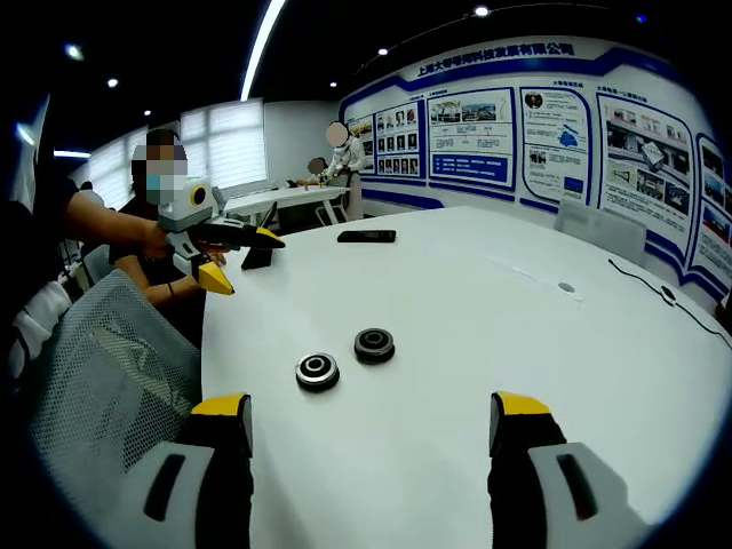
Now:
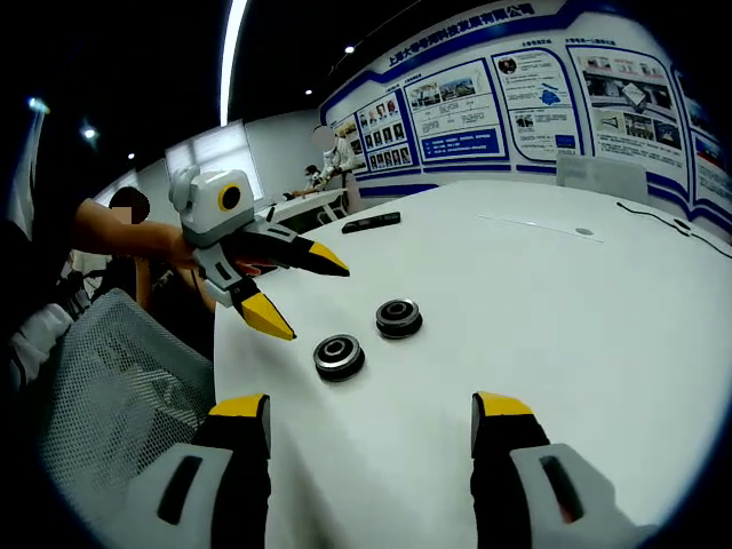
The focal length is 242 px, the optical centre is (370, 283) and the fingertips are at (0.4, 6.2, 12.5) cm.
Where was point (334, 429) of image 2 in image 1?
[309, 437]
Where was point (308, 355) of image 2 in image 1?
[290, 364]
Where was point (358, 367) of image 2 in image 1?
[333, 384]
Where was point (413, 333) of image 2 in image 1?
[386, 361]
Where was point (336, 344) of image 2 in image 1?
[317, 361]
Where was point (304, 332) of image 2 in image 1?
[288, 340]
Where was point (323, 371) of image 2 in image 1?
[302, 382]
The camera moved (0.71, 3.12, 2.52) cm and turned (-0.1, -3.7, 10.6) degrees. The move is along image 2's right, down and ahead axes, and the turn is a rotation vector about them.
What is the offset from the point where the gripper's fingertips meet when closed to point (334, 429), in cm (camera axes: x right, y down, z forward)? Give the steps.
Match in image 1: (309, 437)
Lens distortion: too large to triangulate
Depth ≈ 15.0 cm
Right of the camera ≈ -2.6 cm
Down from the camera ≈ 10.5 cm
From the fingertips = (right, down, depth) - fingertips = (-2.6, 10.5, 15.0) - (0.4, 6.2, 12.5) = (-3.0, 4.3, 2.5) cm
Is that point where the fingertips would close? no
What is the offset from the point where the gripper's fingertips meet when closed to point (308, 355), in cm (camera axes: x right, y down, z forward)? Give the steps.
Match in image 1: (290, 364)
Lens distortion: too large to triangulate
Depth ≈ 23.1 cm
Right of the camera ≈ -6.3 cm
Down from the camera ≈ 7.2 cm
From the fingertips = (right, down, depth) - fingertips = (-6.3, 7.2, 23.1) - (0.4, 6.2, 12.5) = (-6.7, 1.0, 10.6) cm
Is that point where the fingertips would close? no
